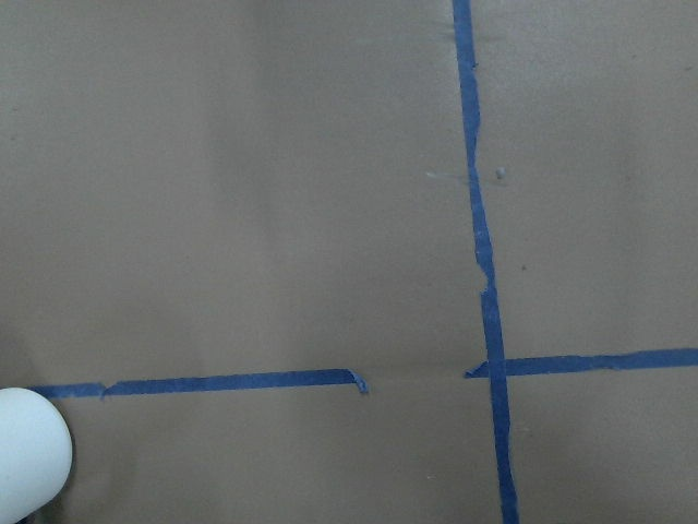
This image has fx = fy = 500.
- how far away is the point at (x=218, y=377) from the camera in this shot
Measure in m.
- The point at (x=218, y=377) is at a depth of 0.337 metres.
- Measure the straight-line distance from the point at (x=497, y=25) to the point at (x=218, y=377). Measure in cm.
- The segment joining the point at (x=497, y=25) and the point at (x=218, y=377) has a length of 28.0 centimetres.
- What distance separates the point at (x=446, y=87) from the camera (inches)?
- In this image, the depth of the point at (x=446, y=87) is roughly 11.8 inches.
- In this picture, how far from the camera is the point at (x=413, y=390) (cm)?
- Looking through the camera, the point at (x=413, y=390) is about 30.9 centimetres away.
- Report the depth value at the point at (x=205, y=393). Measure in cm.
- The point at (x=205, y=393) lies at roughly 33.9 centimetres from the camera.
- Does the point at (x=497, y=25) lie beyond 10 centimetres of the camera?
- yes
